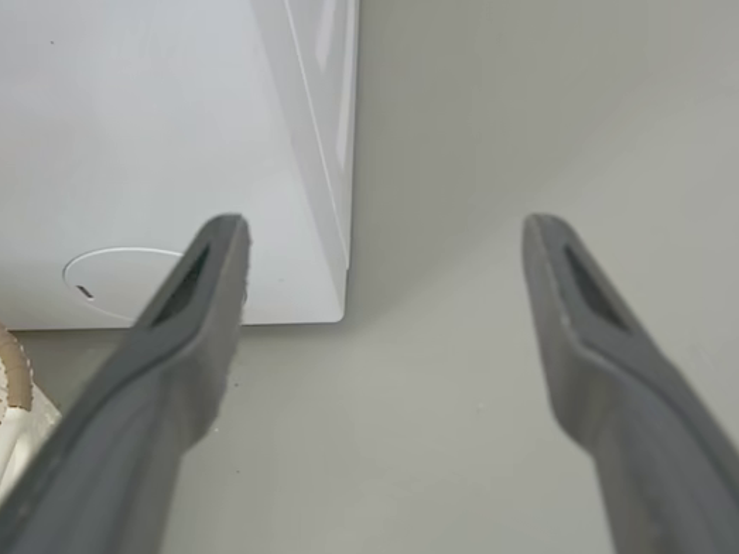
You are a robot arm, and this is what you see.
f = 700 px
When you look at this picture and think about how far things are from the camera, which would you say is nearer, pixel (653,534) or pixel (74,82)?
Pixel (653,534).

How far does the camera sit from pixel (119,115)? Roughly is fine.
31 centimetres.

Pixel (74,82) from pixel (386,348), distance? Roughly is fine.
30 centimetres.

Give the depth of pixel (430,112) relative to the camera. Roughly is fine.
62 centimetres.

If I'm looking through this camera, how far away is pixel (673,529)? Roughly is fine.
7 centimetres.

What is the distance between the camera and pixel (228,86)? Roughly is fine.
29 centimetres.

